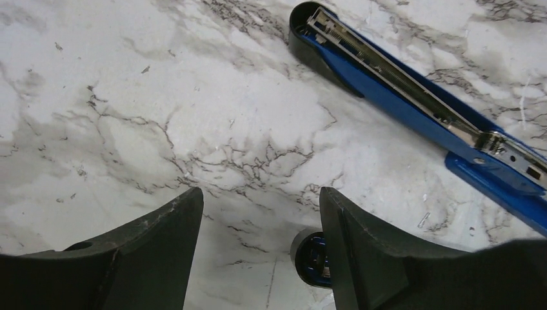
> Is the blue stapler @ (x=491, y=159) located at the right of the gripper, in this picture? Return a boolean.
True
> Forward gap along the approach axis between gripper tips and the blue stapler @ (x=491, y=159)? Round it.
1 inch.
